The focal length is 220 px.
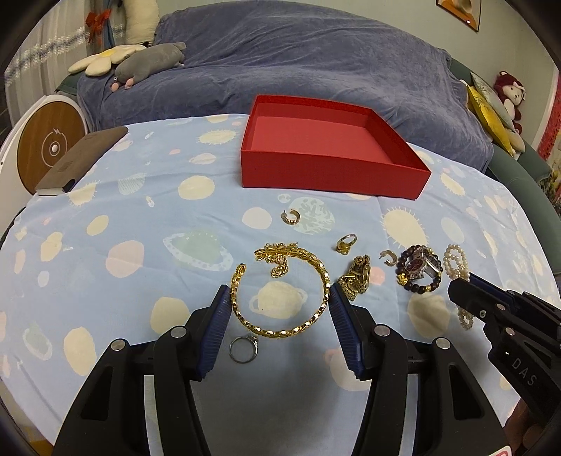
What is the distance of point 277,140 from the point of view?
327 mm

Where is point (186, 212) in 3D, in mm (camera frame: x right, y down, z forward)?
(-101, -24, 214)

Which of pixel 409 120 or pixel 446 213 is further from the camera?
pixel 409 120

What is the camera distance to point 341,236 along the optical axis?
0.213 m

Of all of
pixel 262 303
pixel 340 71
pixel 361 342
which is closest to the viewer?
pixel 361 342

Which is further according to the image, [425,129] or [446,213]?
[425,129]

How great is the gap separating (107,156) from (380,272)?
46.3 centimetres

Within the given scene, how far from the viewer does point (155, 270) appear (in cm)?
16.9

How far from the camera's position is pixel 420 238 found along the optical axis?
0.732 ft

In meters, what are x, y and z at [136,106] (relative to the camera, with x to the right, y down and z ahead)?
(-0.644, -0.572, 0.670)

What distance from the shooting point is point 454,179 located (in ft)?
1.114

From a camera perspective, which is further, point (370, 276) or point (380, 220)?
point (380, 220)

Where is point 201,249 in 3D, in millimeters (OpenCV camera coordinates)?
(-73, 12, 188)

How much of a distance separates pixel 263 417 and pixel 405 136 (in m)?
0.994

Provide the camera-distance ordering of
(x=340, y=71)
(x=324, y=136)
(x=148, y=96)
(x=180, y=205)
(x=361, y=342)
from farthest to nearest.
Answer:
1. (x=340, y=71)
2. (x=148, y=96)
3. (x=324, y=136)
4. (x=180, y=205)
5. (x=361, y=342)

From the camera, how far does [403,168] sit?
22.2 cm

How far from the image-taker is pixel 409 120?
0.711 metres

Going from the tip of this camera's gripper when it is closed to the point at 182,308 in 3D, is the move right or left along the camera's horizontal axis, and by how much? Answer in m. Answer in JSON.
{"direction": "left", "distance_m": 0.077}

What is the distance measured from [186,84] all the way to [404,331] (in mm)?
995

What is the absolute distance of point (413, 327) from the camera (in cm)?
15.4

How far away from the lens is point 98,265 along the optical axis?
6.34 inches

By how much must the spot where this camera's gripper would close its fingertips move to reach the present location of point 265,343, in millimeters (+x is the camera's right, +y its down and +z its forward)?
(-11, 43, 12)

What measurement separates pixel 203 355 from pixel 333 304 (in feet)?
0.228

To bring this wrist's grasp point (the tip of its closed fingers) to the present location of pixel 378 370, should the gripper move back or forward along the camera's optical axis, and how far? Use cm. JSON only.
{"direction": "back", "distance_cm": 7.2}

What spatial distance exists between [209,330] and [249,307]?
0.082 m

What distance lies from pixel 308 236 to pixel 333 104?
0.319 meters

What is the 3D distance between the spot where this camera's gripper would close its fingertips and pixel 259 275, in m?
0.051
